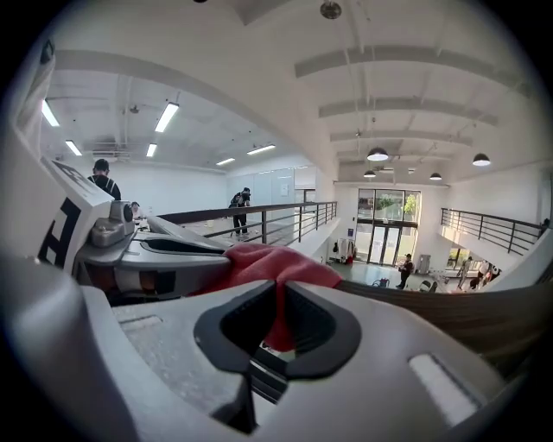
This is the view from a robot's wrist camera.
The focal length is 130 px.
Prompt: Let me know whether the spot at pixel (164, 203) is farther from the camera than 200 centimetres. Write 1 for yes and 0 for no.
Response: 1

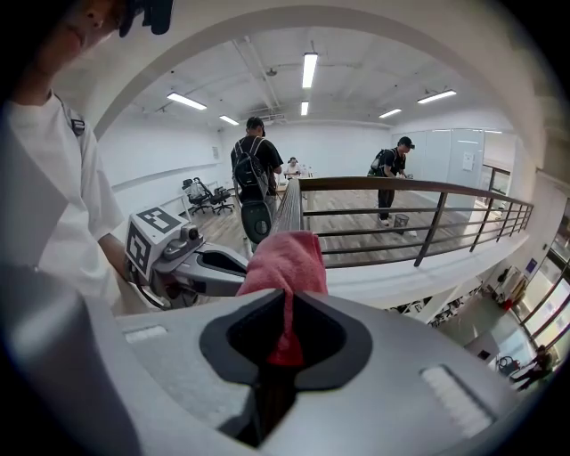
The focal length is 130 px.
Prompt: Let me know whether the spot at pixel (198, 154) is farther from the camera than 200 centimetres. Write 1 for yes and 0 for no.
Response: 1

